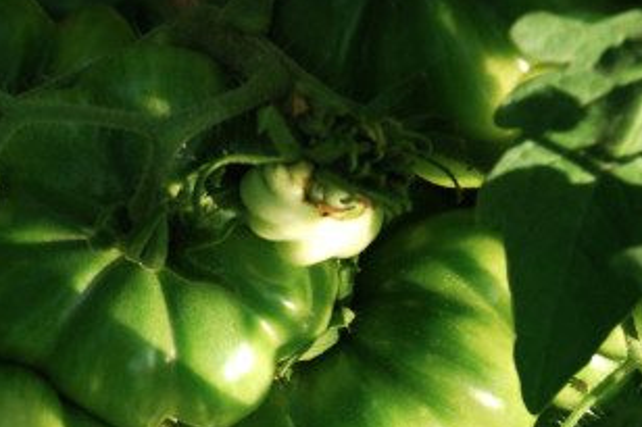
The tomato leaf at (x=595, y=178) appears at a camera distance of 370 mm.
